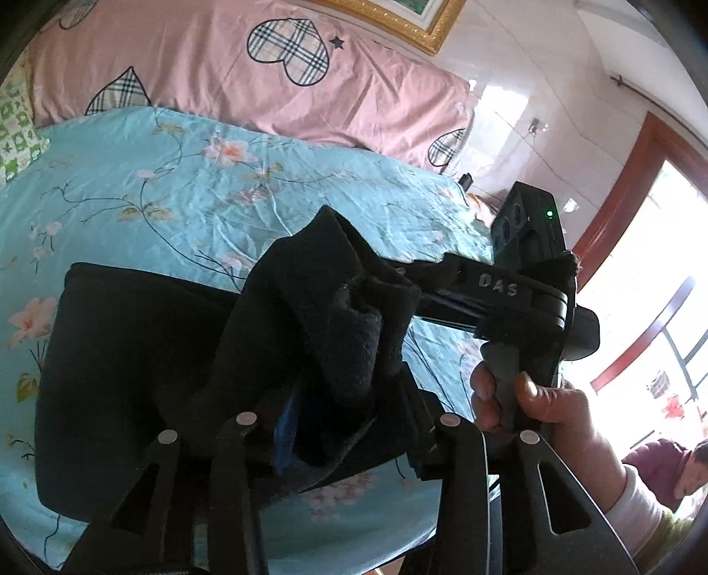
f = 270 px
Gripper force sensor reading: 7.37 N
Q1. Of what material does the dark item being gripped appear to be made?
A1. Soft fabric

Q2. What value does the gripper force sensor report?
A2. The gripper force sensor reports 7.37 N.

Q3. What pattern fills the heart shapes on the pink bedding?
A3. The heart shapes are filled with a plaid pattern.

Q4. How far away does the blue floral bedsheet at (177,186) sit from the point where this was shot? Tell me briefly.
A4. I'd say 312 millimeters.

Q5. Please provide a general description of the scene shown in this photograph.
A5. The photograph shows a bed on which dark, soft fabric is being handled by black gripper devices, one of which is held by a person's hand at the right. Patterned bedding covers the bed, and a gold-framed picture hangs on the wall behind it. Bright light enters through a brown-framed opening on the right, where part of another person is visible near the edge.

